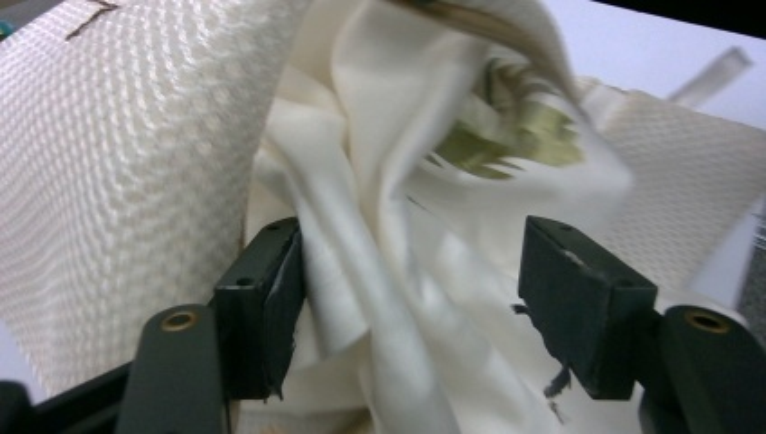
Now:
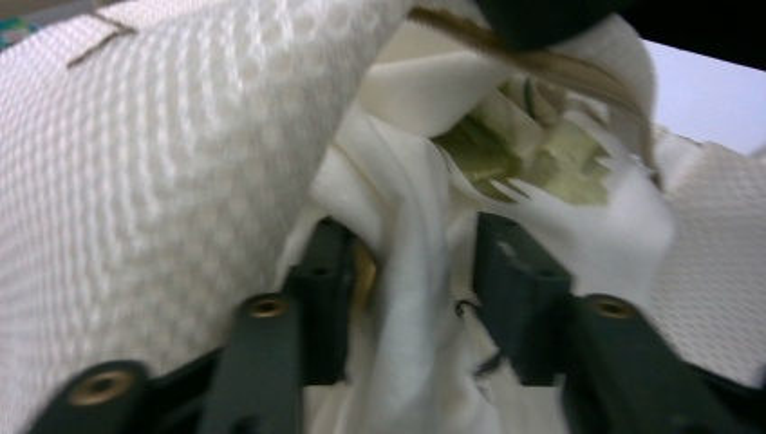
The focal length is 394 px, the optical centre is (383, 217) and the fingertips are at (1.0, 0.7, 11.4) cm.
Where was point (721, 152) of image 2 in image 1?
[642, 98]
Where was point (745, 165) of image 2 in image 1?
[661, 107]
